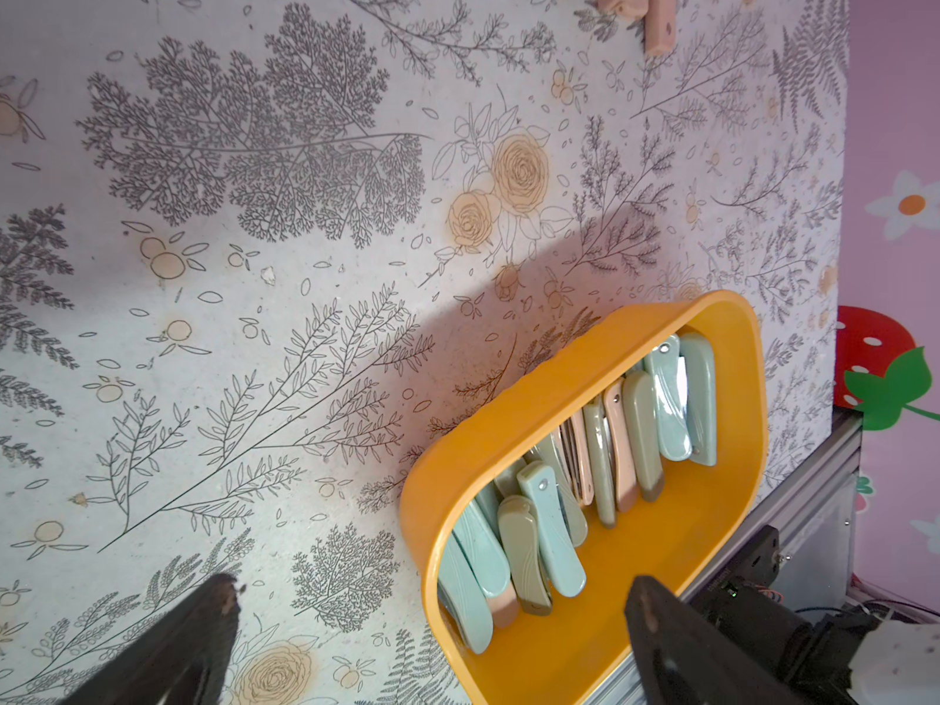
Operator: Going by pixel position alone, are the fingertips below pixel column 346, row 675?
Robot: no
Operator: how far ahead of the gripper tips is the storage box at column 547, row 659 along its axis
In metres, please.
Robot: 0.078 metres
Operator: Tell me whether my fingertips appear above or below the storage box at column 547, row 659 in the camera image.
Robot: above
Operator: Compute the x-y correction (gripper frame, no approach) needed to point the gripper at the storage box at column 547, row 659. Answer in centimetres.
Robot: right: 6.6 centimetres; down: 17.2 centimetres
